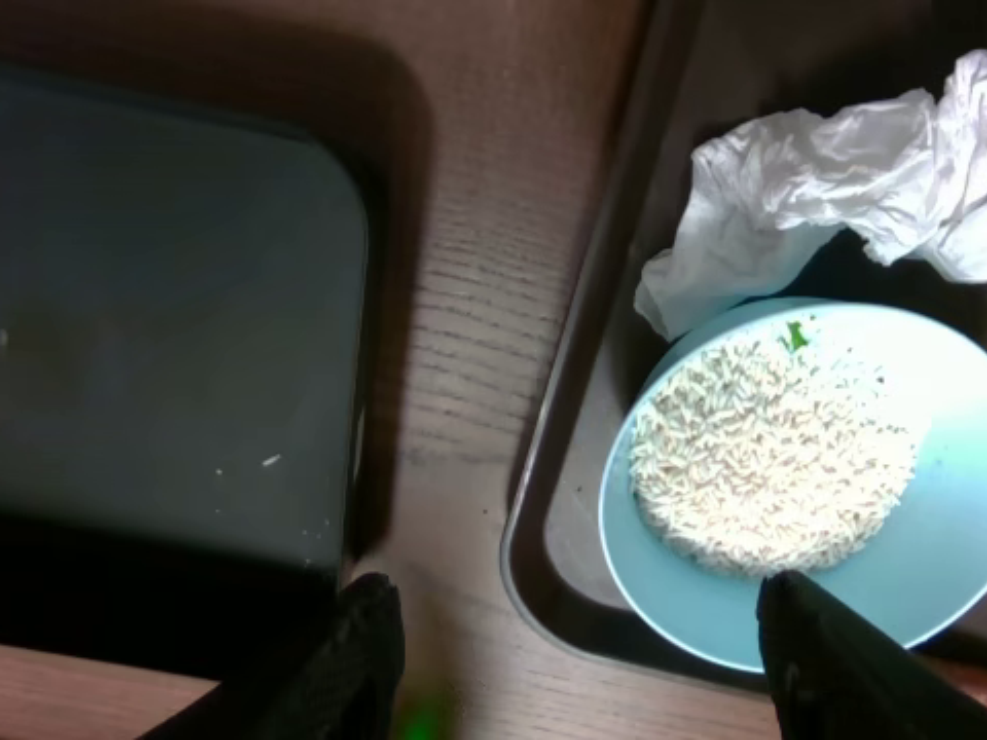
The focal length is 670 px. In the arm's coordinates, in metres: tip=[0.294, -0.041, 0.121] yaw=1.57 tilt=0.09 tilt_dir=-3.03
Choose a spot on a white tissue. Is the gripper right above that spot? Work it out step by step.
White tissue: at (924, 173)
Spot straight below the gripper: (576, 335)
Gap right in the picture ≈ 0.083 m
Gap up in the picture ≈ 0.054 m
Picture right, in the arm's axes = (cos(yaw), sin(yaw)) = (cos(1.57), sin(1.57)) = (0.001, 1.000)
Picture up, in the arm's axes = (-sin(yaw), cos(yaw)) = (-1.000, 0.001)
Move = gap right × picture right + gap up × picture up = 0.083 × (0.001, 1.000) + 0.054 × (-1.000, 0.001) = (-0.054, 0.083) m
New position = tip + move = (0.294, -0.041) + (-0.054, 0.083) = (0.240, 0.042) m
Distance to move = √((-0.054)² + 0.083²) = 0.099 m
Lined up (within 0.02 m)? 0.099 ≥ 0.02, so no
